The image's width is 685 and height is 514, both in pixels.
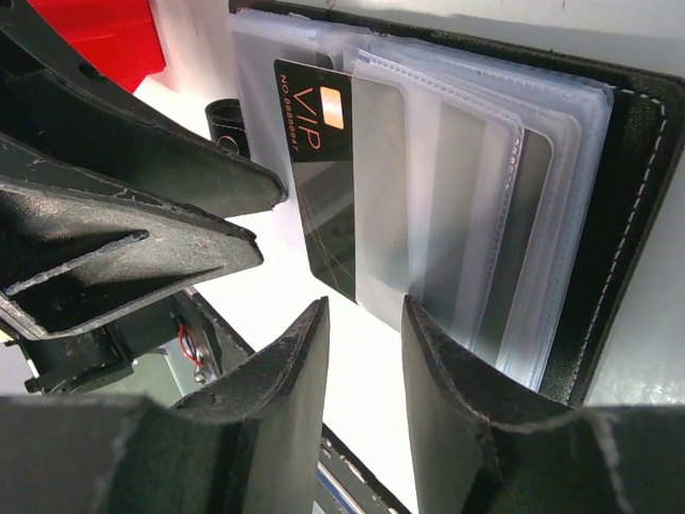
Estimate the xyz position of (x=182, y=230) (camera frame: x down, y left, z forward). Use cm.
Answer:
(-0.8, 5.0, 14.7)

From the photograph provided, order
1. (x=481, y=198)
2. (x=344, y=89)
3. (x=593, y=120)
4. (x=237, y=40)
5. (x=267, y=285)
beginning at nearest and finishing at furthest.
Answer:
(x=593, y=120), (x=481, y=198), (x=344, y=89), (x=237, y=40), (x=267, y=285)

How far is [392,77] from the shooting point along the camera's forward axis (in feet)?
0.363

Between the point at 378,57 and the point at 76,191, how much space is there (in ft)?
0.307

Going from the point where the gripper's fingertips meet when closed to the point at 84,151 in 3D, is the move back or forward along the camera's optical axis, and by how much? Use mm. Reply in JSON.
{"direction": "forward", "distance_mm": 26}

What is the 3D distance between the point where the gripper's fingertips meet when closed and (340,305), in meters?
0.064

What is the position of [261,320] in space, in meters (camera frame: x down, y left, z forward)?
(0.044, 0.056, 0.324)

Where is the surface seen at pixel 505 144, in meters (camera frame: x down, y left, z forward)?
(-0.023, -0.034, 0.093)

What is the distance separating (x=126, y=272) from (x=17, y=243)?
34 millimetres

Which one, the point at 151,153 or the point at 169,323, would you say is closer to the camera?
the point at 151,153

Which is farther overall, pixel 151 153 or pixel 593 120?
pixel 151 153

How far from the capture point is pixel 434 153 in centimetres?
11.0

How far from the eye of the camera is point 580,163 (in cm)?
8.4

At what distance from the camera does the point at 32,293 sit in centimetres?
15.8

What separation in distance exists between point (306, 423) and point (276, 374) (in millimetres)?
13

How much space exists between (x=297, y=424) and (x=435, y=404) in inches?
0.94

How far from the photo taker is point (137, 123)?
16.5 cm

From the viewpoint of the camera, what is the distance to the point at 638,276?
0.305ft

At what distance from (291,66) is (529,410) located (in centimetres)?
11.5

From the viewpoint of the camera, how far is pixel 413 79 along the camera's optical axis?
106mm

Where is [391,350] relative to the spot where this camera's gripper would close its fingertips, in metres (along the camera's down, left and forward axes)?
(0.022, -0.013, 0.044)

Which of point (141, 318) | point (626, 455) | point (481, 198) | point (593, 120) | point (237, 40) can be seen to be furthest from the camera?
point (141, 318)

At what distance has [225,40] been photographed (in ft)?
0.643

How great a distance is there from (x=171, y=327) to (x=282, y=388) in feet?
1.502

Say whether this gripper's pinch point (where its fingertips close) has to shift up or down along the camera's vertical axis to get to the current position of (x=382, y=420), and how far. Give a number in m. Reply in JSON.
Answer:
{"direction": "down", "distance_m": 0.065}

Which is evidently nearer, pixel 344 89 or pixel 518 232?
pixel 518 232

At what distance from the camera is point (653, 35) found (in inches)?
2.92
